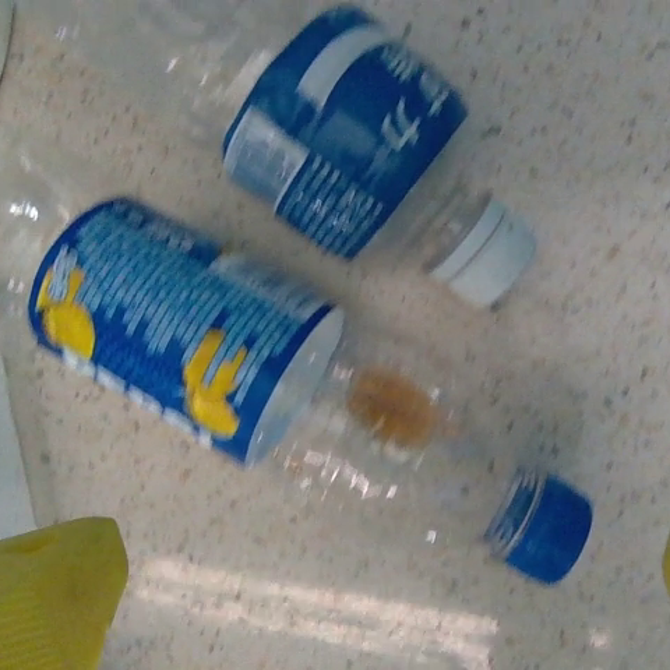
What's the camera depth reading for the white-capped bottle near (328, 117) (inches)? Number only.
5.4
How much should the hand move in the plane perpendicular to the gripper's axis to point right at the white-capped bottle near (328, 117) (inches)? Number only. Positive means right and up.
[-0.6, 2.4]
